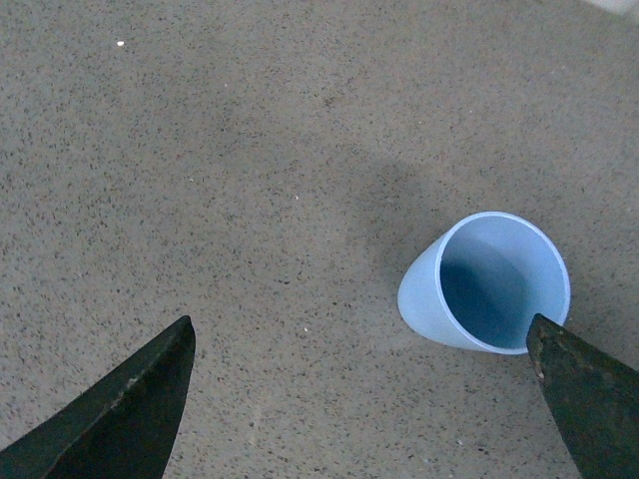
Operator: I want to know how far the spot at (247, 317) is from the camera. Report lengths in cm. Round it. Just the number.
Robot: 29
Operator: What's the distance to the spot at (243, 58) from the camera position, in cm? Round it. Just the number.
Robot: 36
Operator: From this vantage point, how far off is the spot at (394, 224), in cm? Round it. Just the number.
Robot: 33
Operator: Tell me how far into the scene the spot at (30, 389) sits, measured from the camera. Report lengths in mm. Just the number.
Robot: 255
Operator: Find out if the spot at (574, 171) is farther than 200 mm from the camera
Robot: yes
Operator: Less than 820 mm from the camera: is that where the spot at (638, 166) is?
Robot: yes
